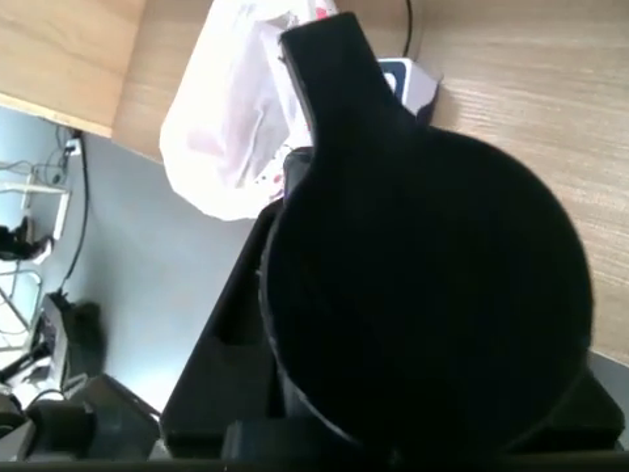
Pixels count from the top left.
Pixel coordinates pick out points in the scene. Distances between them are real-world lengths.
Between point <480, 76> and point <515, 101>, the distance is 1.9 inches.
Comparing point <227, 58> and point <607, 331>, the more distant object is point <227, 58>.
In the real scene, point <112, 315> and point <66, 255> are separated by 29.0 inches, point to point.
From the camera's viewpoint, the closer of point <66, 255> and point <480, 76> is point <480, 76>.
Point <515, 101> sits 16.3 inches from the camera.
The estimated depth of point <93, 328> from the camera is 91.8 inches.
